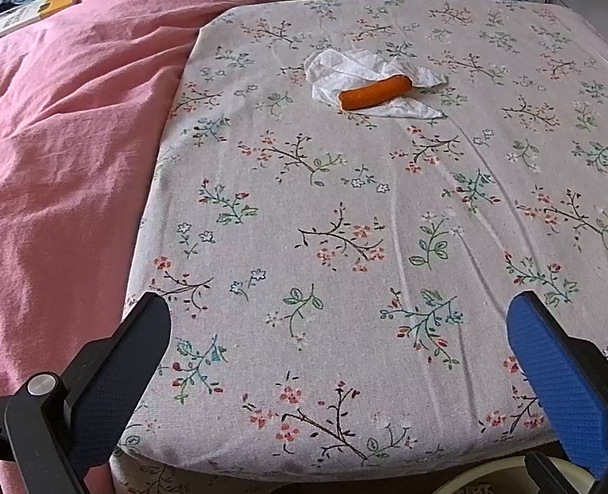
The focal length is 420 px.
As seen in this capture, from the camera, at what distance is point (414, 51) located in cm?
37.9

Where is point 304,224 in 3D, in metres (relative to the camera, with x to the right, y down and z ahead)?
(0.000, -0.014, 0.266)

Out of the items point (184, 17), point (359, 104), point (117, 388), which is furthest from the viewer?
point (184, 17)

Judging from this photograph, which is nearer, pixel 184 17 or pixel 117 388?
pixel 117 388

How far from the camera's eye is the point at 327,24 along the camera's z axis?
41.7 cm

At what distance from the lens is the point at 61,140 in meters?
0.29

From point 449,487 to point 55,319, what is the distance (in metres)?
0.33

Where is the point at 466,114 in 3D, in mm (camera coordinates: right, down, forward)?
(135, -107, 317)

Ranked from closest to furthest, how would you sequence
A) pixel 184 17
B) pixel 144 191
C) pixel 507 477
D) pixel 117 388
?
pixel 117 388 → pixel 144 191 → pixel 507 477 → pixel 184 17

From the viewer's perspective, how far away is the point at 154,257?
10.06 inches

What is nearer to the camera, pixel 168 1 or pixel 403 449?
pixel 403 449

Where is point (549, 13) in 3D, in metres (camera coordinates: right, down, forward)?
(0.321, -0.295, 0.417)

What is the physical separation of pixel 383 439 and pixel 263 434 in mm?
57

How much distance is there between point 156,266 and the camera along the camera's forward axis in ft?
0.82

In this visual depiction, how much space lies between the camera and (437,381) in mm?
197

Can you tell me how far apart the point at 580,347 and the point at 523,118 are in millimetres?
294

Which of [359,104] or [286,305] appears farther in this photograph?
[359,104]

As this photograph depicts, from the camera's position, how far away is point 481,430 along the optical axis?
182mm

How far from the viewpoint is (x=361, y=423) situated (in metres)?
0.19

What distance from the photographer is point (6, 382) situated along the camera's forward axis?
0.20 metres

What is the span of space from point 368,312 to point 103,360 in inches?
6.56

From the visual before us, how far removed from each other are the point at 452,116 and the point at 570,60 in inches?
7.51

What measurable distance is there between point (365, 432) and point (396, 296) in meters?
0.08
